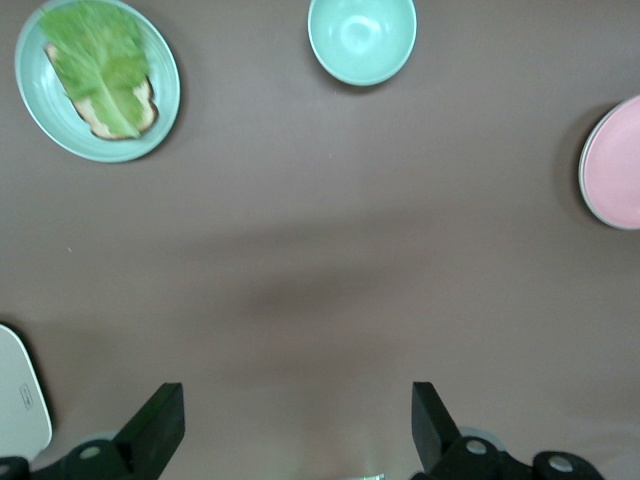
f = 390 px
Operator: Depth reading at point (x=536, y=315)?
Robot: From the viewpoint of this photo, point (x=536, y=315) is 63.8 centimetres away.
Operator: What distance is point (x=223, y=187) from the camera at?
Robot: The distance from the camera to point (x=223, y=187) comes out to 55.9 centimetres.
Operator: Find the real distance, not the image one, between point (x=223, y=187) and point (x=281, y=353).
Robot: Point (x=223, y=187) and point (x=281, y=353) are 27.7 centimetres apart.
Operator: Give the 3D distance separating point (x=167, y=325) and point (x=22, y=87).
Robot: The distance from point (x=167, y=325) to point (x=22, y=87) is 37.5 centimetres.
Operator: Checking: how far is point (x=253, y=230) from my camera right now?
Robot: Point (x=253, y=230) sits 57.6 centimetres from the camera.
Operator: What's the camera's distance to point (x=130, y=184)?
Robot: The depth of point (x=130, y=184) is 55.0 centimetres.
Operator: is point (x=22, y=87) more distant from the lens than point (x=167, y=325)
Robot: No.
